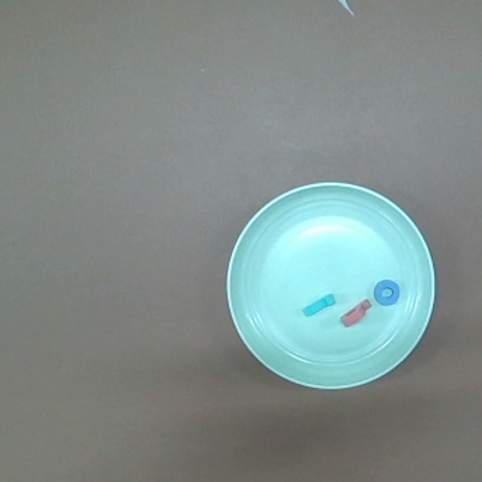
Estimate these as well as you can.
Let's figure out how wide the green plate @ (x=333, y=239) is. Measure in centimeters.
Approx. 19.6cm

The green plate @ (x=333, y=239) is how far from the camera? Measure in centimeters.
Approx. 53.1cm

